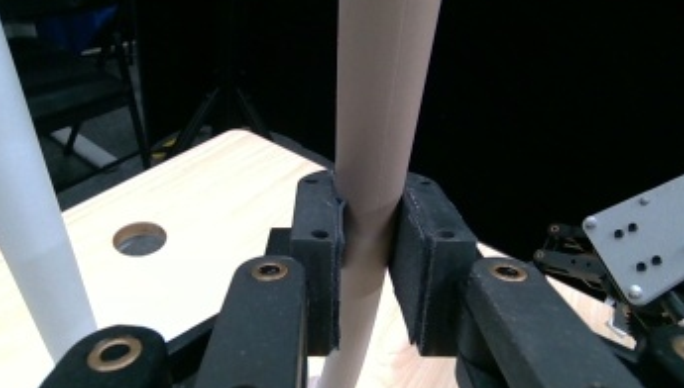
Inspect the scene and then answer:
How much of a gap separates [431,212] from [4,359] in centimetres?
35.7

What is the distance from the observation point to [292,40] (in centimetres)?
141.7

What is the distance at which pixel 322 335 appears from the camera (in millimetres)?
85

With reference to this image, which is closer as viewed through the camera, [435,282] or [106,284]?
[435,282]

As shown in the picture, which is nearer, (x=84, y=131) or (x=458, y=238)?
(x=458, y=238)

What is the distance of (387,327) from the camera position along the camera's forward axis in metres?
0.40

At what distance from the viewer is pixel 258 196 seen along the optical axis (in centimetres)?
51.5

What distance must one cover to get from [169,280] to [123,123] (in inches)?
61.35

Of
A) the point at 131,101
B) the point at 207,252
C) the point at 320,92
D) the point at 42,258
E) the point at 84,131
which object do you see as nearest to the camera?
the point at 42,258

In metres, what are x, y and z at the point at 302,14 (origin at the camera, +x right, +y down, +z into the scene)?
(-0.125, -0.563, 1.359)

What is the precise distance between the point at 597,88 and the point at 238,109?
108.1 centimetres

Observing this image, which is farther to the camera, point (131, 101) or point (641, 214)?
point (131, 101)

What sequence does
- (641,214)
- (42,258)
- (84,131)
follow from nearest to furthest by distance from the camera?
1. (42,258)
2. (641,214)
3. (84,131)

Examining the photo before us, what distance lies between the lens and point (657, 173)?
106.9cm

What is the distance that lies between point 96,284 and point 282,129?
1.30m

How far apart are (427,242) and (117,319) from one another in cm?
34.5

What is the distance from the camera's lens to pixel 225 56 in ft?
4.50

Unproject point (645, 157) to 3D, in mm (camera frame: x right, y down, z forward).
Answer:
(744, -90, 1064)

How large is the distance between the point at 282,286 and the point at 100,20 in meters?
1.89

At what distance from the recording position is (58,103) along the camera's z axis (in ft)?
3.24

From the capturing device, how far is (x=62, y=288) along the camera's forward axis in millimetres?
146

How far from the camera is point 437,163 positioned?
1360 millimetres

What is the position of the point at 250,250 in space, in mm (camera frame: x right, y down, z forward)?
(-94, 59, 442)
